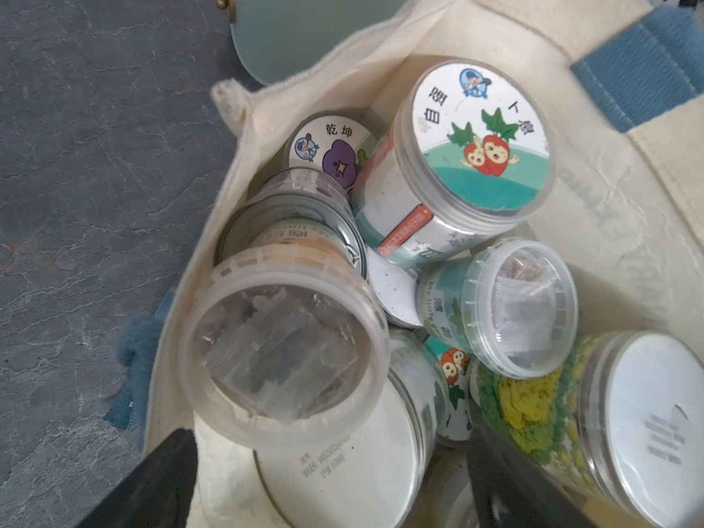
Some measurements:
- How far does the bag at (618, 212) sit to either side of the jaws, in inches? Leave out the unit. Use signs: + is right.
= 6.4
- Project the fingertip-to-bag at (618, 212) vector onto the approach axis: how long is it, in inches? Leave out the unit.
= 4.7
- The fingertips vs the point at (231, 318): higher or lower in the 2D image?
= lower
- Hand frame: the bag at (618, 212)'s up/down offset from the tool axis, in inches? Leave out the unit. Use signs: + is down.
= -0.6
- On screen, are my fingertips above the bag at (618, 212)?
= no
